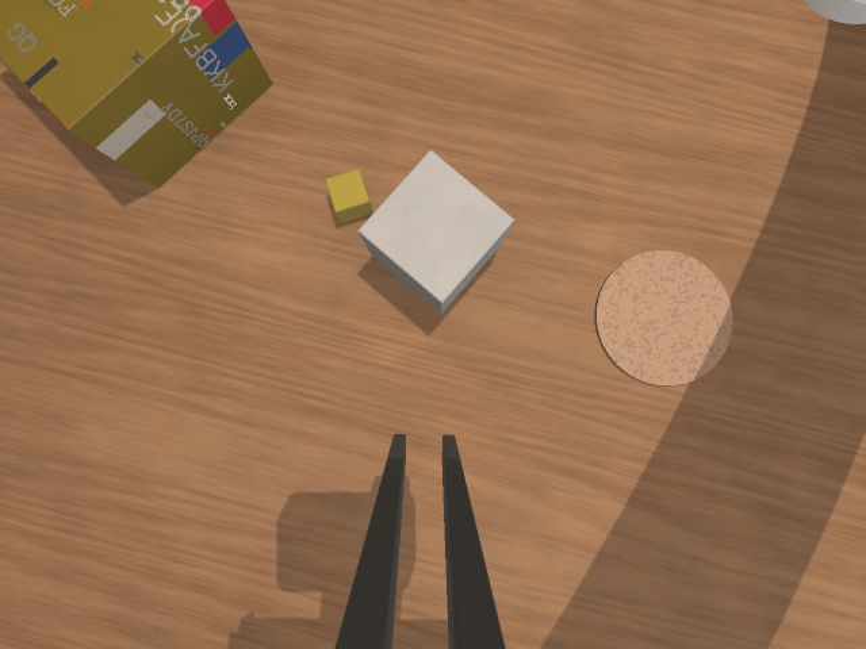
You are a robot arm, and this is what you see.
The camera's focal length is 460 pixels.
What offset, measured in the gripper's frame, separates the fingertips from the box at (134, 73)? Answer in centimetres.
left by 15.1 cm; up by 13.0 cm; forward by 14.4 cm

How far across, left or right, is the coaster at (663, 318) from the jaws? Answer in centimetres.
right by 15.5 cm

Needed: the hand-frame displacement taking the fingertips to the cube at (349, 195). Answer in centimetres.
left by 4.8 cm; up by 6.7 cm; forward by 17.6 cm

